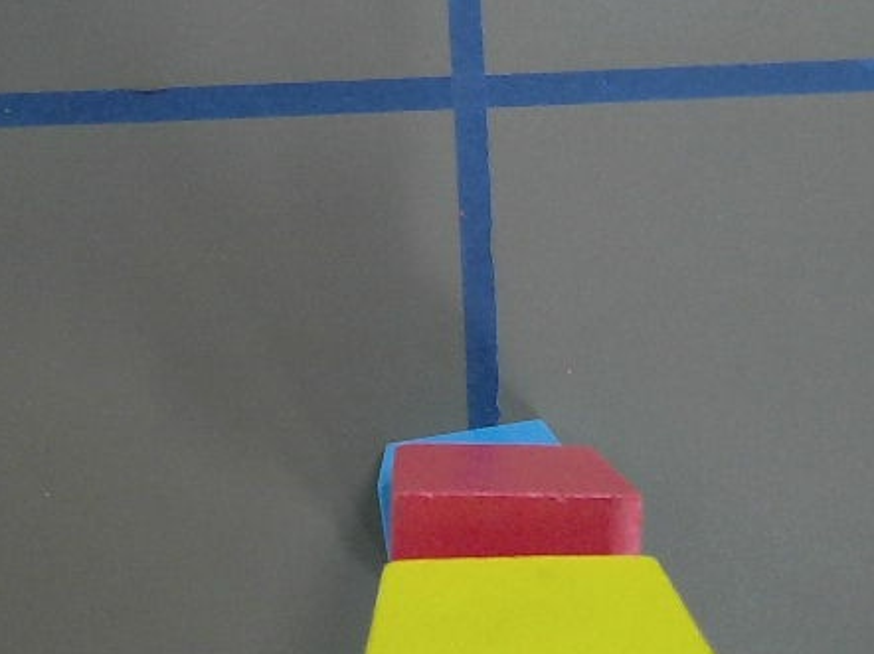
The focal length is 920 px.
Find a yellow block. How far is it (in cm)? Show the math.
Position in the image: (487, 637)
Opposite edges: (370, 638), (702, 638)
Span in pixels = 702 − 370 = 332 px
Physical span ≈ 5.0 cm
Distance from the camera = focal length × physical span ÷ span in pixels = 920 × 5.0 ÷ 332 = 13.9 cm
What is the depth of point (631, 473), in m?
0.277
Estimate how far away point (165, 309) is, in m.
0.271
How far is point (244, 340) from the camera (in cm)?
27.2
